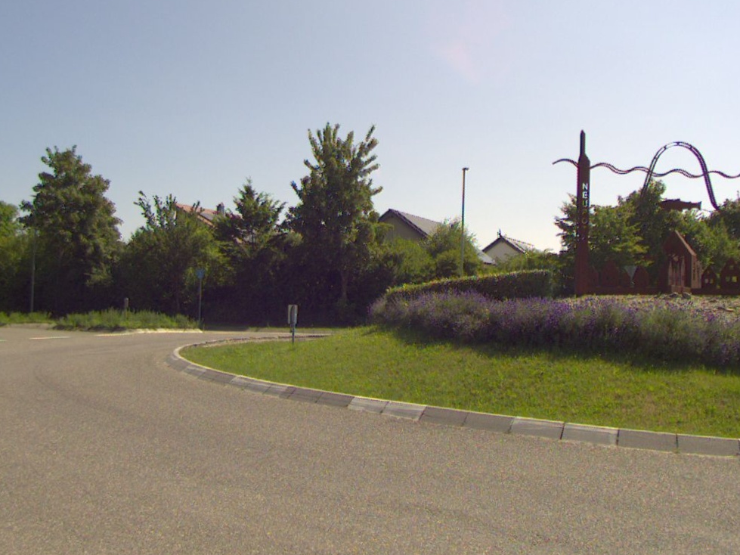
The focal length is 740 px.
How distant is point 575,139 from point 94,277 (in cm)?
3717

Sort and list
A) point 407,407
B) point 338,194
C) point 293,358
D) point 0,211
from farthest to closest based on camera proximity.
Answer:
point 0,211, point 338,194, point 293,358, point 407,407

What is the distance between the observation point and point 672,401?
953cm

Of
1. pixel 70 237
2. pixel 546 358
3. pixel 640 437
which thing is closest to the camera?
pixel 640 437

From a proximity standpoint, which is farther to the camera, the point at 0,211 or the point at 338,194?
the point at 0,211

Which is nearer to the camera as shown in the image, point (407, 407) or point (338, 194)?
point (407, 407)

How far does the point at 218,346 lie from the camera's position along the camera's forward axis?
17054 mm

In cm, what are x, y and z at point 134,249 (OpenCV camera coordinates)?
(-1532, -173, 4707)

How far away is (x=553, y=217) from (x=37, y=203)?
32814mm

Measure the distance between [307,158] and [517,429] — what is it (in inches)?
1415

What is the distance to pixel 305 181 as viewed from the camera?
40.4 metres

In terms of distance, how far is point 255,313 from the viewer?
42.9 m

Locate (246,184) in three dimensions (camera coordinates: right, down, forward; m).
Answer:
(-7.20, -5.14, 42.45)

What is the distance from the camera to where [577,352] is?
11.4 meters

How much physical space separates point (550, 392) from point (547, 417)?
8.01ft

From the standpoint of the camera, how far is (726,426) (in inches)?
341

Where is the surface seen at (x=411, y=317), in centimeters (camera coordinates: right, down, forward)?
(79, 78, 1500)

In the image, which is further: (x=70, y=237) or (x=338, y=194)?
(x=70, y=237)

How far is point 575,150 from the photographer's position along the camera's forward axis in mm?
17144

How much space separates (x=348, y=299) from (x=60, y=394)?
3400cm

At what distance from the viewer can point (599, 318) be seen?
462 inches

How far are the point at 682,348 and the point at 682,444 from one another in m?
4.40

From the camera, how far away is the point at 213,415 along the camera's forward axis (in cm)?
805
